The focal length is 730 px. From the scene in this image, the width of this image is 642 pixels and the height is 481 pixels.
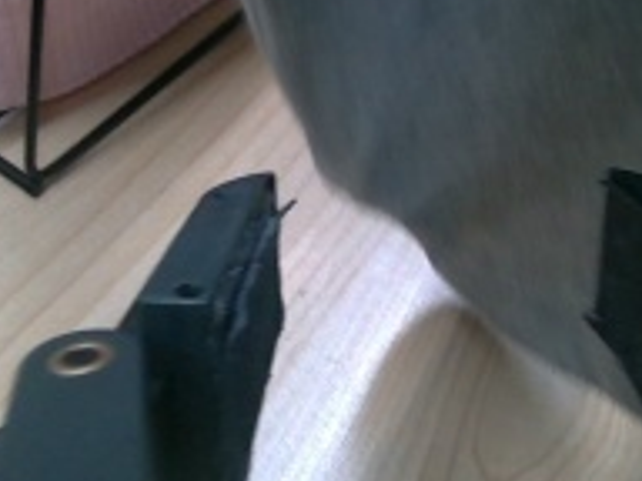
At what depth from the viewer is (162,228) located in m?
0.215

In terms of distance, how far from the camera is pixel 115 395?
0.064 meters

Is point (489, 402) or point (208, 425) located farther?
point (489, 402)

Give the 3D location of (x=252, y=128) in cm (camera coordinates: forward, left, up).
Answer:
(23.6, 2.2, 3.7)

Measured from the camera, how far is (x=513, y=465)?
0.568 feet

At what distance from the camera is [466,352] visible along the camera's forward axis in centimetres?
18.9

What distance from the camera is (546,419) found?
0.178 meters

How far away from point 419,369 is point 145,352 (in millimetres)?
124

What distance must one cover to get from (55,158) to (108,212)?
0.029 meters

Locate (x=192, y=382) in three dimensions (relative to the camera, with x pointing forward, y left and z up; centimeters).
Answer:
(7.5, 1.3, -1.4)

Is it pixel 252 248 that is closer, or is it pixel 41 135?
pixel 252 248

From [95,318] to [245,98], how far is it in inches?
3.46

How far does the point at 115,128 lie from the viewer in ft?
0.779

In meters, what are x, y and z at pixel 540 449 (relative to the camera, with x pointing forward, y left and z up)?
(0.175, -0.053, -0.050)

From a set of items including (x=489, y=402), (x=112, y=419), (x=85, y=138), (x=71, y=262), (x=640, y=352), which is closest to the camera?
(x=112, y=419)

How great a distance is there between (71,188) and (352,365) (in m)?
0.103

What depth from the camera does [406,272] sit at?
20.3 centimetres

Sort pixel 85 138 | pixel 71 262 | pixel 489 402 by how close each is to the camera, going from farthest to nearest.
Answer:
pixel 85 138 > pixel 71 262 > pixel 489 402

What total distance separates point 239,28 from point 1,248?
0.112 metres

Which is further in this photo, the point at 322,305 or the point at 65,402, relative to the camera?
the point at 322,305

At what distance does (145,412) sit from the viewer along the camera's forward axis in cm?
6.5

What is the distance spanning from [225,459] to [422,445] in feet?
0.352

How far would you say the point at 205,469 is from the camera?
0.079m
